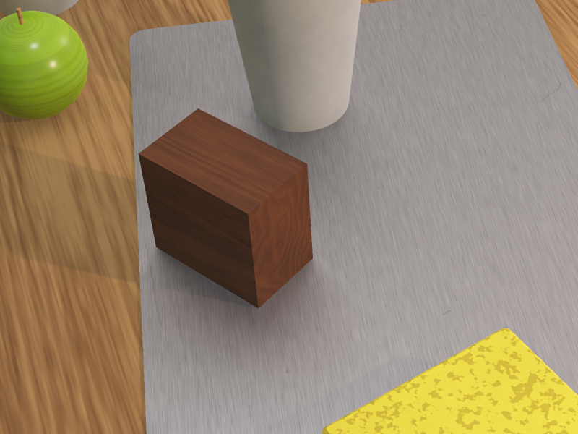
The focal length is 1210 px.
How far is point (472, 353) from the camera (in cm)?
53.6
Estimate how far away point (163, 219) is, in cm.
62.2
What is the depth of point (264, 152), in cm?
59.5
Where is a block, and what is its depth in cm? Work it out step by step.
Location: (228, 205)
Edge pixels: (141, 151), (312, 253)
Size in pixels = sqrt((312 - 141)^2 + (253 - 151)^2) = 199 px
Physical size: about 10.3 cm
Distance = focal length * physical size / size in pixels = 1210 * 10.3 / 199 = 62.6 cm
